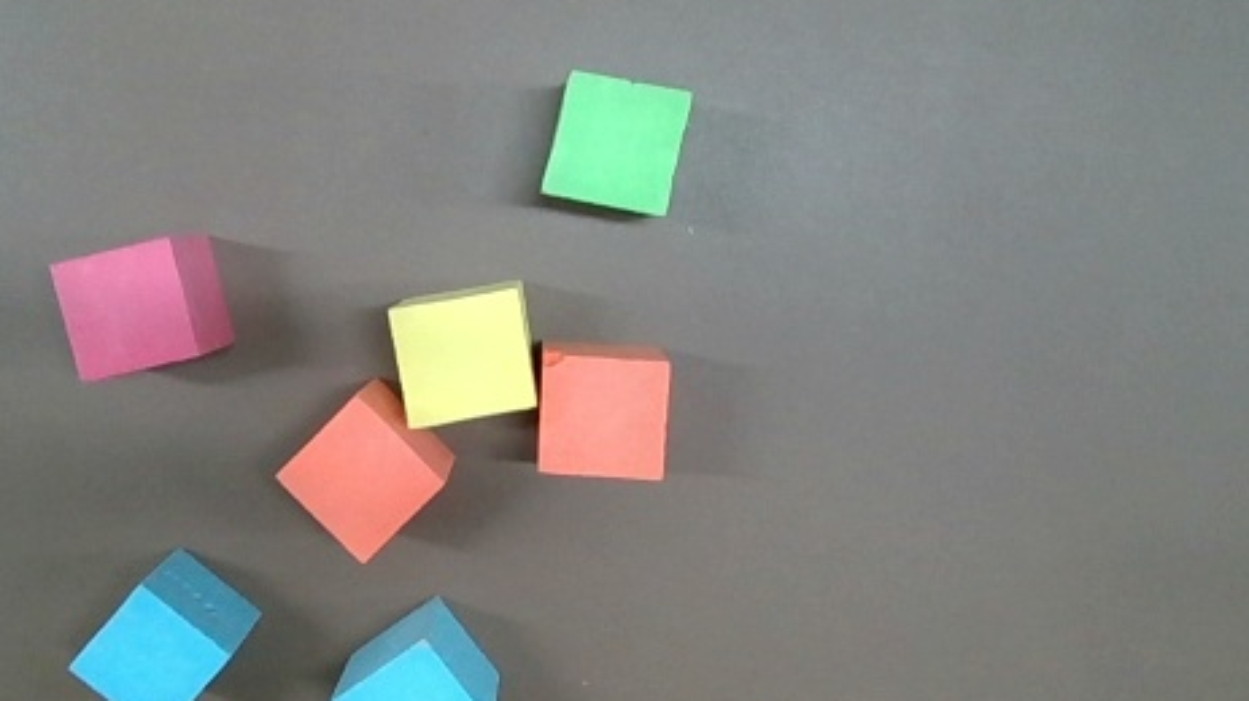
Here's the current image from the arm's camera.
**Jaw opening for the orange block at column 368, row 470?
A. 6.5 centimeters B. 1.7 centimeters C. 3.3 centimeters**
A. 6.5 centimeters

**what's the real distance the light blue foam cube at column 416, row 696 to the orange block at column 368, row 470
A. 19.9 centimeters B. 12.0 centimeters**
B. 12.0 centimeters

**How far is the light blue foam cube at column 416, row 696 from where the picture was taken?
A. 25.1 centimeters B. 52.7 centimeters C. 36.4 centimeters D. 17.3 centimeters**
B. 52.7 centimeters

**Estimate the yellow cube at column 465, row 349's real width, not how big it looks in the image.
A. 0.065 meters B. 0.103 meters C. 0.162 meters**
A. 0.065 meters

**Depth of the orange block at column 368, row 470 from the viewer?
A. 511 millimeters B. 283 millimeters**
A. 511 millimeters

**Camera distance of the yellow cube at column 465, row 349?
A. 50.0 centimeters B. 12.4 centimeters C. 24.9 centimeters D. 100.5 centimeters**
A. 50.0 centimeters

